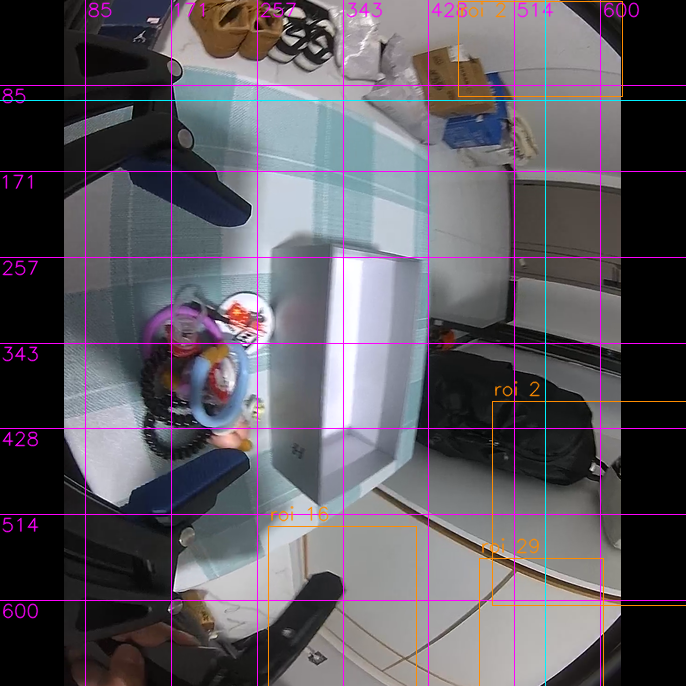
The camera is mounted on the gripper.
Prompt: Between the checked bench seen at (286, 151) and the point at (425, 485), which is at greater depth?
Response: point at (425, 485)

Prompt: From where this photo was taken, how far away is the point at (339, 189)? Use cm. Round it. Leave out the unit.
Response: 22

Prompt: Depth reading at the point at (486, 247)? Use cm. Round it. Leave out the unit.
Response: 162

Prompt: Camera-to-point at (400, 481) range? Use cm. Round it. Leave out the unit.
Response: 48

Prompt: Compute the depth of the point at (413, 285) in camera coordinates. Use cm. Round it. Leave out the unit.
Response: 22

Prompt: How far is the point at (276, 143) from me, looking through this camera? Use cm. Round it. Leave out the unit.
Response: 17

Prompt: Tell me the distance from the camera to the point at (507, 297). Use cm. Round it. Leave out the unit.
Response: 216

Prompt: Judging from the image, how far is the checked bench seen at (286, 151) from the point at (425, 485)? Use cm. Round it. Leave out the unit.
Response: 54

